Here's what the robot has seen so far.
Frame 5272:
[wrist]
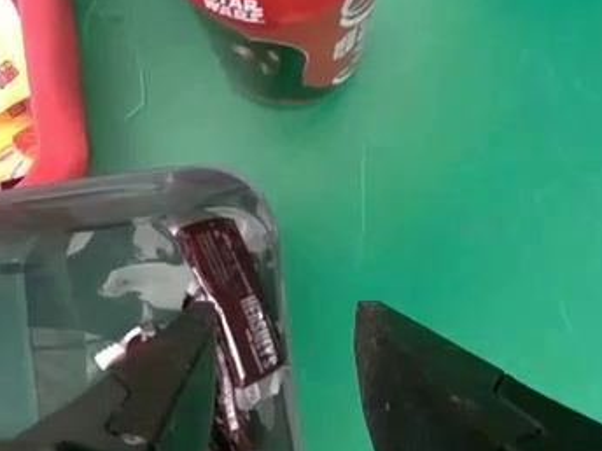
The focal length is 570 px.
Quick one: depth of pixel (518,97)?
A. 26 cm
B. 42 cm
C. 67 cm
A
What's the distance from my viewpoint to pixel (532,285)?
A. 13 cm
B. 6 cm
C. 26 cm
C
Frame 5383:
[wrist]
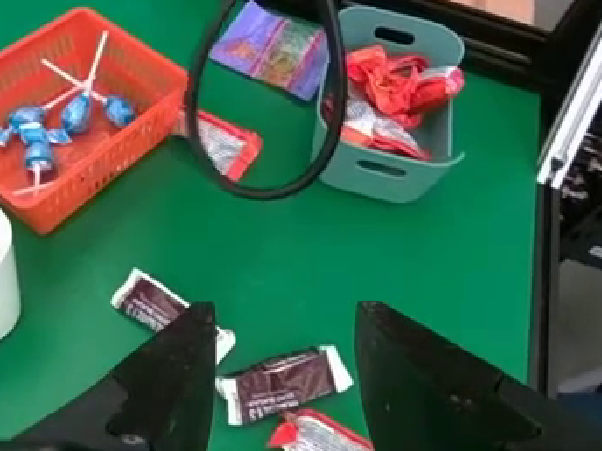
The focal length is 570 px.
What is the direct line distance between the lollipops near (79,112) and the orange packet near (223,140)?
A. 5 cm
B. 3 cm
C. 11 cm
C
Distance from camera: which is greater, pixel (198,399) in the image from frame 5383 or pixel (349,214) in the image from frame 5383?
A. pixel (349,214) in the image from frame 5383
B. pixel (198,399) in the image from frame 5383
A
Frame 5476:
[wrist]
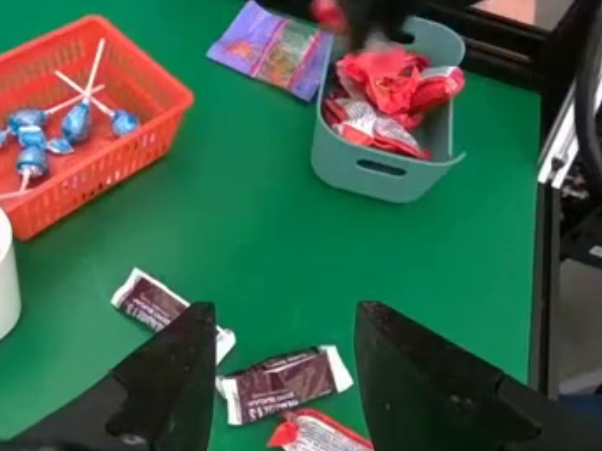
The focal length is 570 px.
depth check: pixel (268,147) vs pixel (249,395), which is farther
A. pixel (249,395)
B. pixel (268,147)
B
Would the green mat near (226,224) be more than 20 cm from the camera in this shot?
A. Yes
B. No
A
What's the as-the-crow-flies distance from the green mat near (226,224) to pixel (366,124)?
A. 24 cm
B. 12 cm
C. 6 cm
B
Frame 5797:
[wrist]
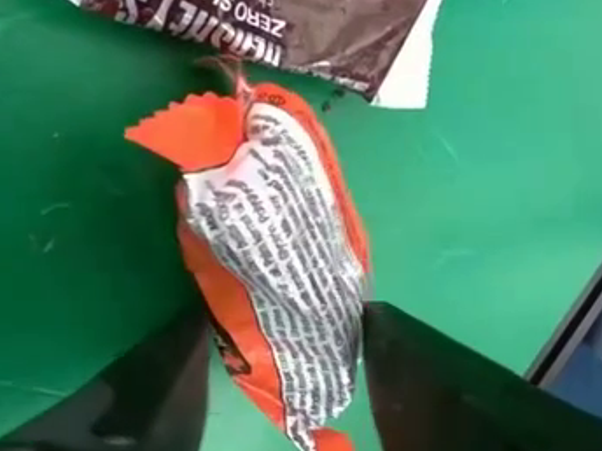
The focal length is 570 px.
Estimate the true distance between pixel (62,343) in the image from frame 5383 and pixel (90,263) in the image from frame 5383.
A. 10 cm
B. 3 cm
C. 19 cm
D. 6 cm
D
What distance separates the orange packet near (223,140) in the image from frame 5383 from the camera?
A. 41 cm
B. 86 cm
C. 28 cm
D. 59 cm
A
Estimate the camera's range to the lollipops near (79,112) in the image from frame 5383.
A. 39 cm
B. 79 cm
A
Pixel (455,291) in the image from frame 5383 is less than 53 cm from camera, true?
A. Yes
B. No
A
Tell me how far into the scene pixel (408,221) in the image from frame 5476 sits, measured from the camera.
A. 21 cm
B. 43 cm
B
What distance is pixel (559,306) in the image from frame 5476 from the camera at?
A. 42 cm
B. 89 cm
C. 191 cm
A
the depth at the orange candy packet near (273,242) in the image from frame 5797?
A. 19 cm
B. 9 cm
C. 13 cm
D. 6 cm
B
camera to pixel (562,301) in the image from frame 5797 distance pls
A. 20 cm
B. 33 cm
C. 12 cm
A
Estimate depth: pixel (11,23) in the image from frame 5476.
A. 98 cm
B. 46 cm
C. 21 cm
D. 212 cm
B
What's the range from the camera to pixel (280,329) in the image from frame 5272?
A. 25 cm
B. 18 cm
A
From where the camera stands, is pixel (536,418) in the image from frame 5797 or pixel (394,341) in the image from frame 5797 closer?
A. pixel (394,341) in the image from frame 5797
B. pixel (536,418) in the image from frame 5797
B
